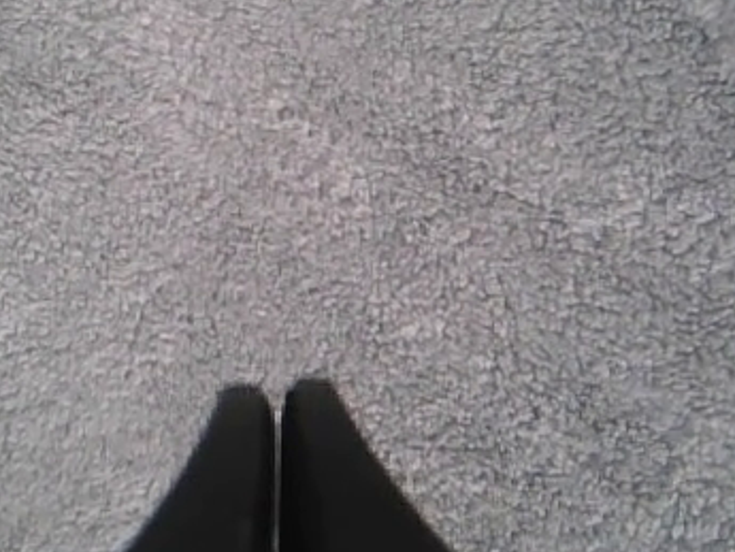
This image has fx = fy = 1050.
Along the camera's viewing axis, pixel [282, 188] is 22.9 centimeters out.
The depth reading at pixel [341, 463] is 9.9 centimeters.
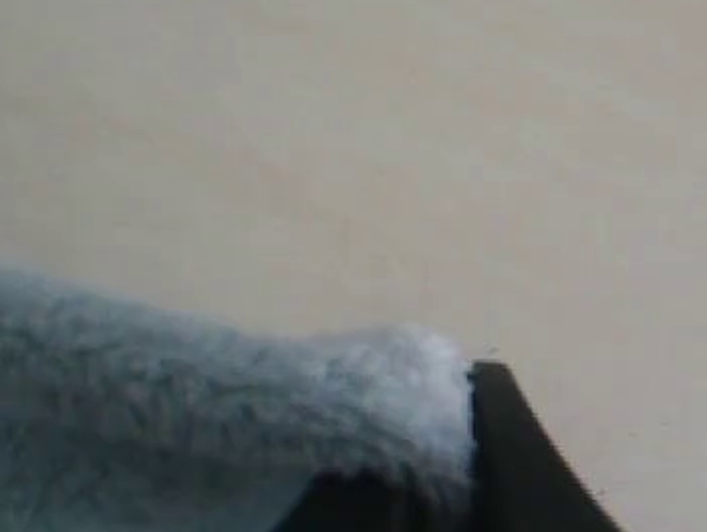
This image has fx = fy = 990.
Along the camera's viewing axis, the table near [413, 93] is 48.1 centimeters out.
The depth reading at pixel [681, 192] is 53.0 centimeters.
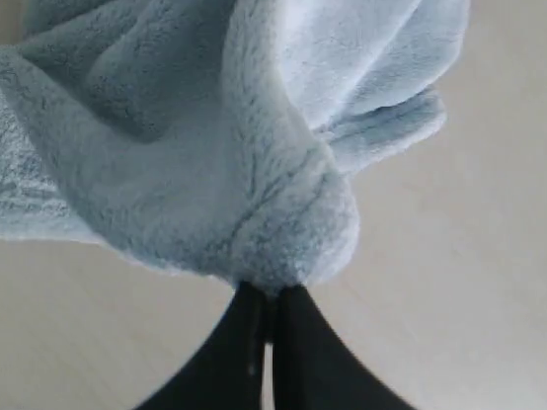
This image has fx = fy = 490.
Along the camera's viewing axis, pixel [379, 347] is 32.9 centimeters out.
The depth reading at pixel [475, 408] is 36.4 centimeters.
